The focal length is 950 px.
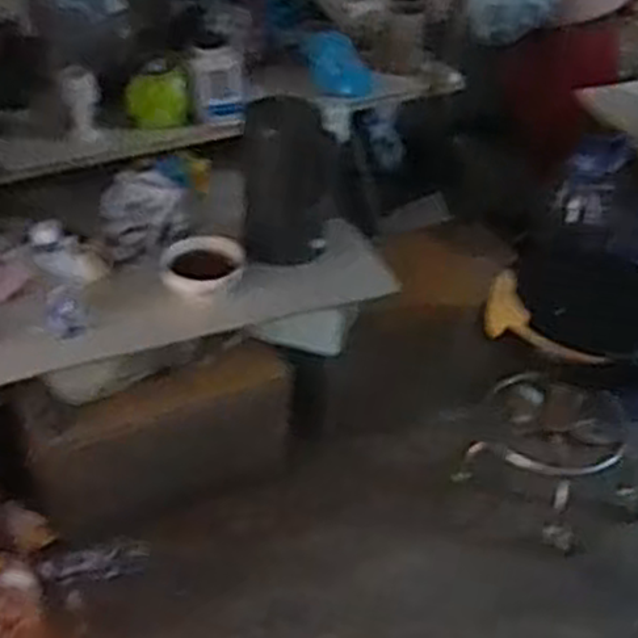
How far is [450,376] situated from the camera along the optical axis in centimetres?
172.2

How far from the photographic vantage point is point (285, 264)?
154.2 cm

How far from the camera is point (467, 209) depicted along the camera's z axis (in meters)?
2.111

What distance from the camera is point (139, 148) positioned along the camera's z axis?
1683 millimetres

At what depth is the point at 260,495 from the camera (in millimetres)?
1641

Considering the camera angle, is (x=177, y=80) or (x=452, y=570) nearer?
(x=452, y=570)

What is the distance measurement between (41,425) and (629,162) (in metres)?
1.153

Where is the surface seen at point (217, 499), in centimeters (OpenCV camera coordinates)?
(-17.7, 31.7, 164.2)

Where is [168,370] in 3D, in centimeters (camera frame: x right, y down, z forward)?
(-24.4, 8.8, 156.5)

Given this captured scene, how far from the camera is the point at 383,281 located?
1.579m

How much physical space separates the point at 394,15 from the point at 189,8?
400mm

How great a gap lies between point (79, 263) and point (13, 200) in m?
0.175

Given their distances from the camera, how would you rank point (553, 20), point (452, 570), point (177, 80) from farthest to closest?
1. point (553, 20)
2. point (177, 80)
3. point (452, 570)

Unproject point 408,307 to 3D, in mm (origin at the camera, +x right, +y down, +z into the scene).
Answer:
(163, -16, 1729)

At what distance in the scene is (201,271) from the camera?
1.492 metres

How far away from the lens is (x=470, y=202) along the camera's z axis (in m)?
2.122

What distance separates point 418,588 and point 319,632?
183 millimetres

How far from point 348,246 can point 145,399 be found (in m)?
0.416

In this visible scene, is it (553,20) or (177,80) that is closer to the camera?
(177,80)

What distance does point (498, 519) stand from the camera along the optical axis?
1624mm

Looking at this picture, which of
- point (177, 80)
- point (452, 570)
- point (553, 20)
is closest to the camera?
point (452, 570)

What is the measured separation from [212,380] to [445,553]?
489mm
